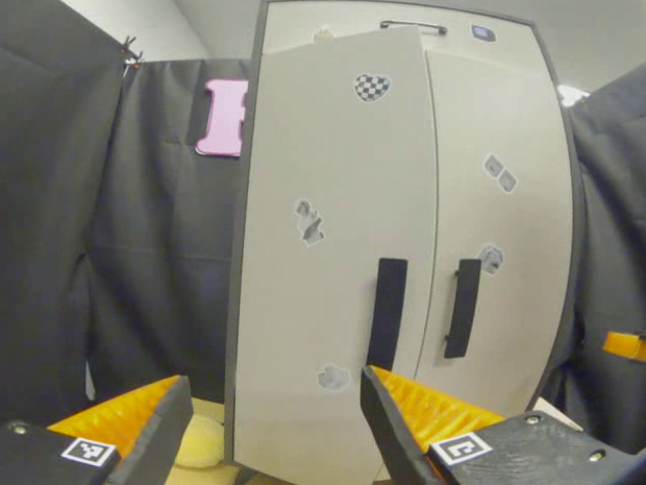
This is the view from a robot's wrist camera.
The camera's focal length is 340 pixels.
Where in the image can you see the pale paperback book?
Not visible.
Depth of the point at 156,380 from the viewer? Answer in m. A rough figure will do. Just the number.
0.93
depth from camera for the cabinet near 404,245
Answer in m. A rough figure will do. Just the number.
0.42
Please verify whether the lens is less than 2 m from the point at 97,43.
Yes.
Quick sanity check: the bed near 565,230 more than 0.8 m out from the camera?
Not in view.
